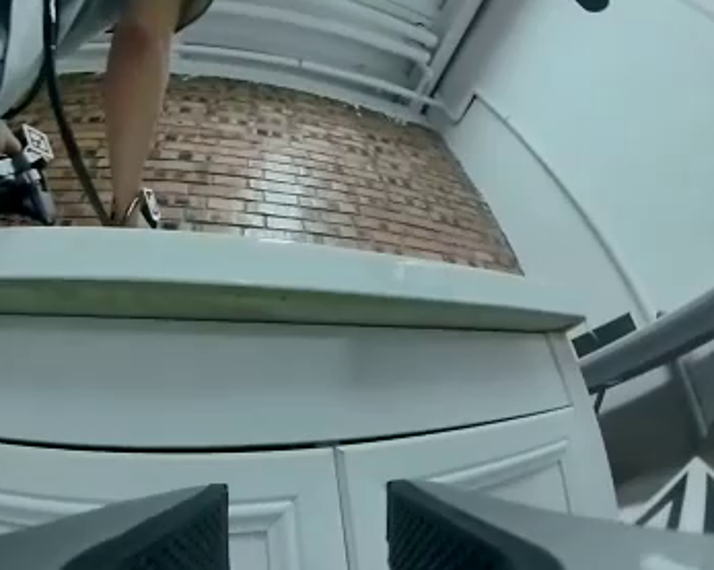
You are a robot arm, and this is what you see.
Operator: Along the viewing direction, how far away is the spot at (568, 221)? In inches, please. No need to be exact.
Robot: Around 52 in.
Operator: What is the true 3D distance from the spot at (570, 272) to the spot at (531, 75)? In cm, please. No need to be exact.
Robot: Around 105 cm.
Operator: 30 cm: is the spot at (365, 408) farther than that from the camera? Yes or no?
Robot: No.
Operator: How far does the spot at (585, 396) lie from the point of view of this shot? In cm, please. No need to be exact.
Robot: Around 33 cm.
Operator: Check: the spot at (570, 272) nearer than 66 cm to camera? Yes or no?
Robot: No.
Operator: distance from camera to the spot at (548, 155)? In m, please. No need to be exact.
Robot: Around 1.40 m.
